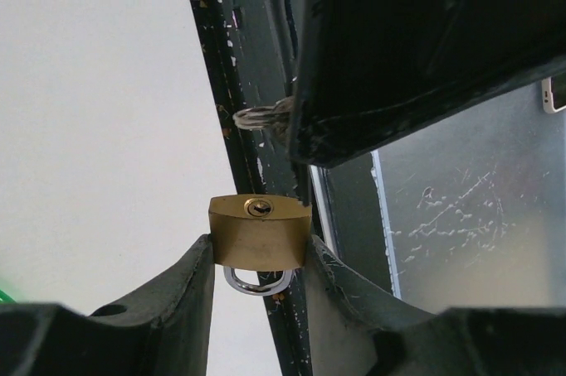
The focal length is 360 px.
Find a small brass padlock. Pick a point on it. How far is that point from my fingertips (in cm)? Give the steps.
Where the fingertips would meet: at (261, 242), depth: about 14.9 cm
Small brass padlock: at (261, 223), depth: about 12.4 cm
Forward = object depth - fingertip depth = 12.4 - 14.9 = -2.5 cm
Right of the fingertips: about 0.0 cm
Down from the fingertips: about -0.9 cm
Distance = sqrt(forward^2 + right^2 + down^2) = sqrt((-2.5)^2 + 0.0^2 + (-0.9)^2) = 2.7 cm
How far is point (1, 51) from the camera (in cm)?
22.1
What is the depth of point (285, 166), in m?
0.314
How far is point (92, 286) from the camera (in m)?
0.262
